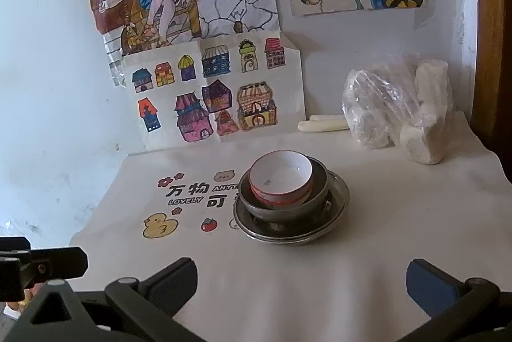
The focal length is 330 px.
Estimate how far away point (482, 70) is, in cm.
53.9
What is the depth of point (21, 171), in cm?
75.5
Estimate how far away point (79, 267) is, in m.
0.167
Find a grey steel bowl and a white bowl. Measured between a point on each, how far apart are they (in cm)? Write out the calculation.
Grey steel bowl: at (320, 185), depth ≈ 44.3 cm
White bowl: at (281, 175), depth ≈ 46.0 cm
Offset across the image ≈ 5.6 cm
Depth offset = 46.0 - 44.3 = 1.7 cm
Distance = √(offset across the image² + depth offset²) = √(5.6² + 1.7²) = 5.9 cm
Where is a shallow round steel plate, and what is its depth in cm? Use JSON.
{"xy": [296, 233], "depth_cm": 42.0}
